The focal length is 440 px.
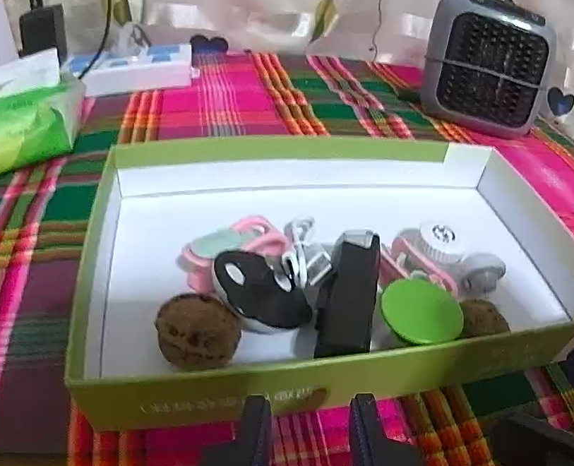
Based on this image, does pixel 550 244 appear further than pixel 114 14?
No

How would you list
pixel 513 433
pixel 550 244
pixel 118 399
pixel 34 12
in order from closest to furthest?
1. pixel 513 433
2. pixel 118 399
3. pixel 550 244
4. pixel 34 12

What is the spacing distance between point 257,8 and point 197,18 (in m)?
0.070

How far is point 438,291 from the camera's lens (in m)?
0.166

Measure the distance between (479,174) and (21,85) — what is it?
0.337 meters

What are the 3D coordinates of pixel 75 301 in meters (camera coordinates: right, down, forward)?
(-0.075, 0.022, 0.139)

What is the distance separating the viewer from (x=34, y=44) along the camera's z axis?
34.9 centimetres

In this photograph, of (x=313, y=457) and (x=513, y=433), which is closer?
(x=513, y=433)

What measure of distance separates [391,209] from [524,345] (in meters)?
0.124

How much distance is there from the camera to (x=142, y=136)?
31.2 cm

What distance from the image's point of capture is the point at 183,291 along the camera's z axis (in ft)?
0.635

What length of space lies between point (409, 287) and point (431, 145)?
130mm

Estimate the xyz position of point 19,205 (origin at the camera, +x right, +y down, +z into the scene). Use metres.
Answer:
(-0.170, -0.023, 0.239)

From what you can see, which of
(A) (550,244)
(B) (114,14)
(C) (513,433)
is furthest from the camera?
(B) (114,14)

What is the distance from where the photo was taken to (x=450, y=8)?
334 millimetres

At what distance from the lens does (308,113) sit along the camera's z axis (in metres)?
0.366

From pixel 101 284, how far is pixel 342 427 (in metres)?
0.119

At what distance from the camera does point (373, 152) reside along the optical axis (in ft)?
0.839

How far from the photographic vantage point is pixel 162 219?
0.231 meters

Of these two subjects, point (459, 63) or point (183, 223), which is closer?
point (183, 223)

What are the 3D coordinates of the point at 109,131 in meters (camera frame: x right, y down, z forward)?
(-0.139, -0.083, 0.317)

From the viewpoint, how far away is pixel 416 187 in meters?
0.280

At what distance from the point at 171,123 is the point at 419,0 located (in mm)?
357
